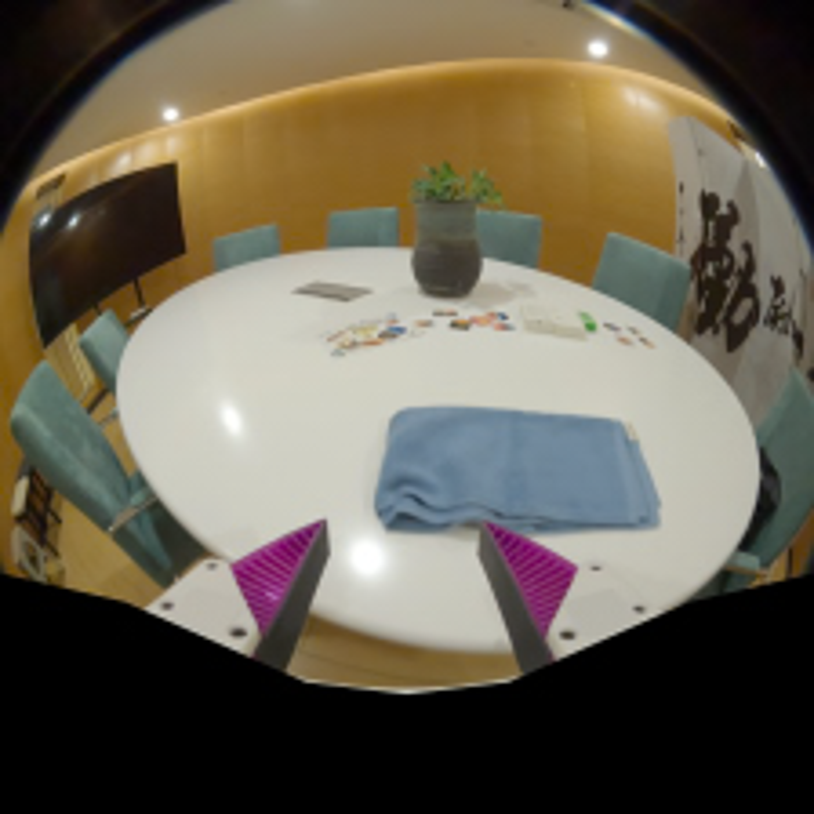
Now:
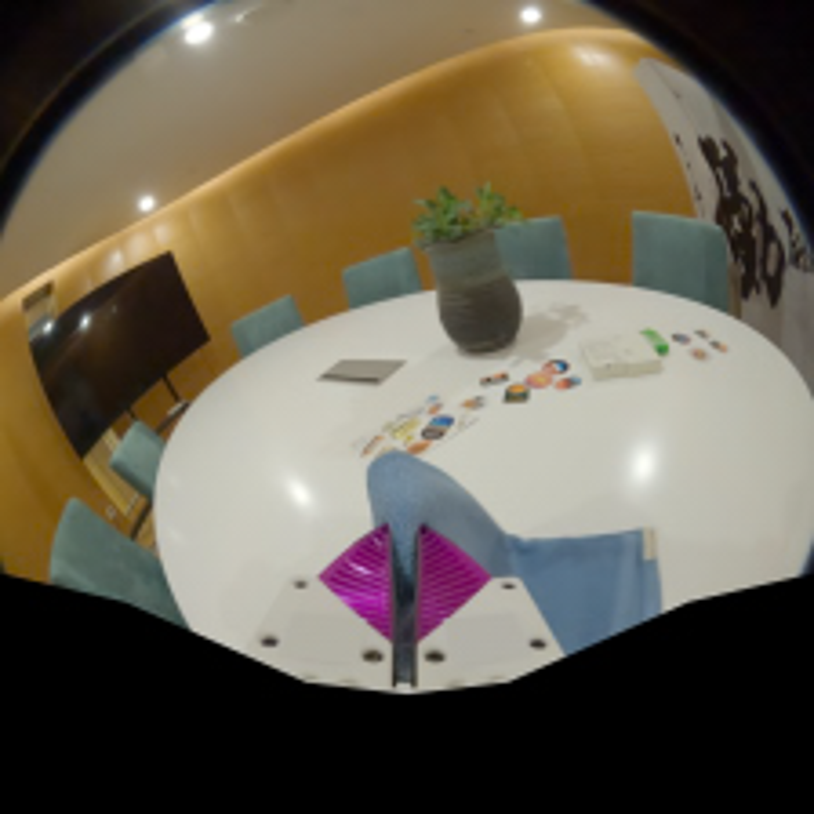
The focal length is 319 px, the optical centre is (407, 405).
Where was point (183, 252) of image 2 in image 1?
[186, 166]
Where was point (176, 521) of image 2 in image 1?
[139, 386]
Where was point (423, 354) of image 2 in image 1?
[389, 288]
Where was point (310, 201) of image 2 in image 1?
[318, 146]
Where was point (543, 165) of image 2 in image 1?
[545, 172]
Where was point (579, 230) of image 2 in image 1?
[559, 237]
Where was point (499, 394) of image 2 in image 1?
[446, 322]
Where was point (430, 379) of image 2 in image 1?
[392, 305]
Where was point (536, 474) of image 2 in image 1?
[463, 371]
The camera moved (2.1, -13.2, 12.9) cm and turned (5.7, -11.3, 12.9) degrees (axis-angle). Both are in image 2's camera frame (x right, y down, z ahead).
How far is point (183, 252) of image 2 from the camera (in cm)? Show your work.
Match in image 1: (186, 166)
Lens distortion: too large to triangulate
Depth ≈ 256.3 cm
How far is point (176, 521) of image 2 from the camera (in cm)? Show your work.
Match in image 1: (139, 386)
Lens distortion: too large to triangulate
Depth ≈ 59.4 cm
